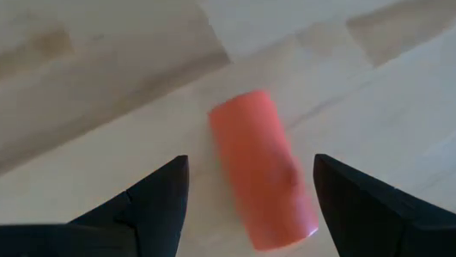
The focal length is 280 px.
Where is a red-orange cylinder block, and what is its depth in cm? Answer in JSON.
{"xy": [261, 169], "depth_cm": 12.6}
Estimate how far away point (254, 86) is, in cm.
15.2
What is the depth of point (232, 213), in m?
0.136
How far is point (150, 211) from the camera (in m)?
0.067
